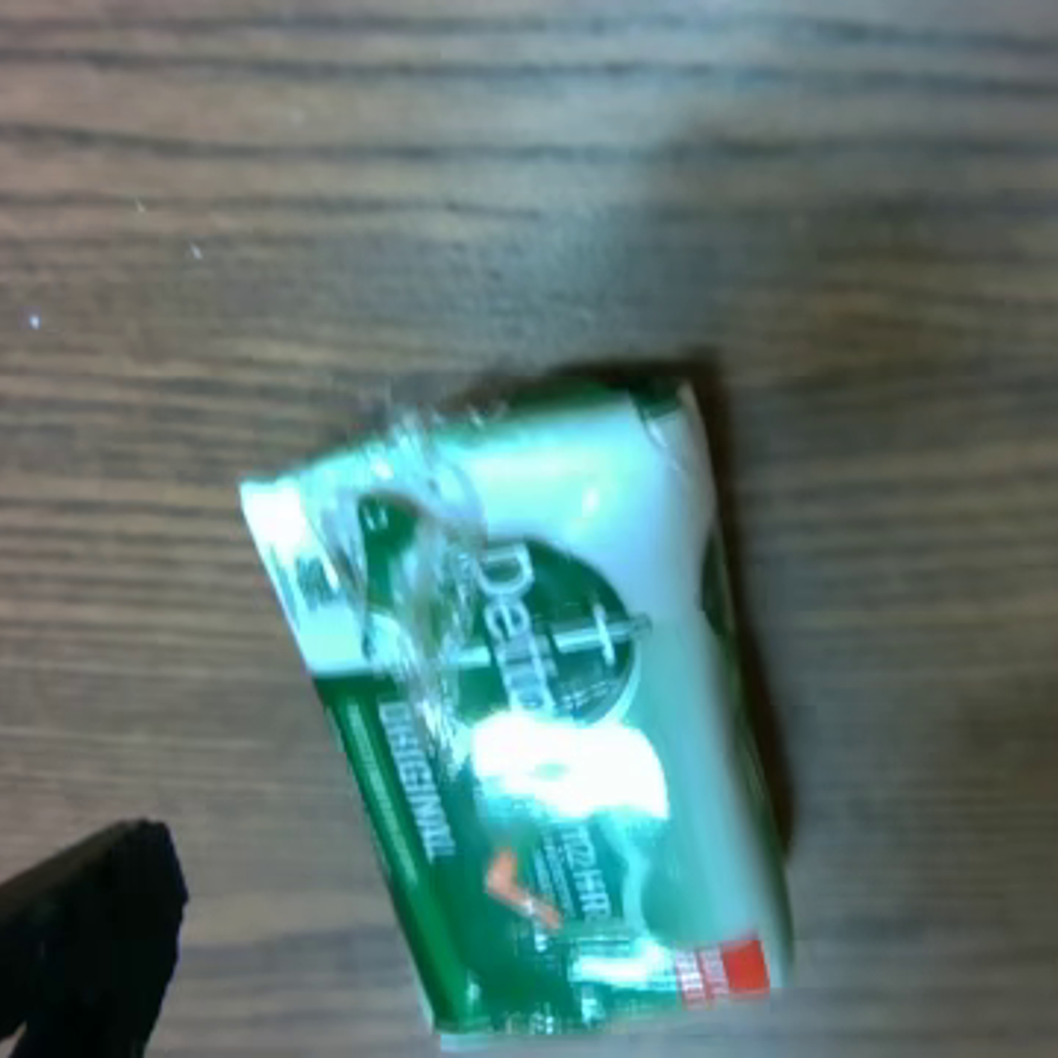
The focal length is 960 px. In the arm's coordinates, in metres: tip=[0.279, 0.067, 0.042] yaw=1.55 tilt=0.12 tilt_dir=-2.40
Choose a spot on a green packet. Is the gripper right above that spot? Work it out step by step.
Green packet: pixel (489, 548)
Going straight down, the gripper lands at: (635, 741)
Offset right in the image ≈ -0.017 m
Offset up in the image ≈ 0.025 m
Image right, in the arm's axes = (cos(yaw), sin(yaw)) = (cos(1.55), sin(1.55)) = (0.021, 1.000)
Image up, in the arm's axes = (-sin(yaw), cos(yaw)) = (-1.000, 0.021)
Move = offset right × image right + offset up × image up = -0.017 × (0.021, 1.000) + 0.025 × (-1.000, 0.021) = (-0.025, -0.016) m
Target = tip + move = (0.279, 0.067) + (-0.025, -0.016) = (0.254, 0.051) m
Length of the move = √((-0.025)² + (-0.016)²) = 0.030 m
Lined up (within 0.02 m)? 0.030 ≥ 0.02, so no
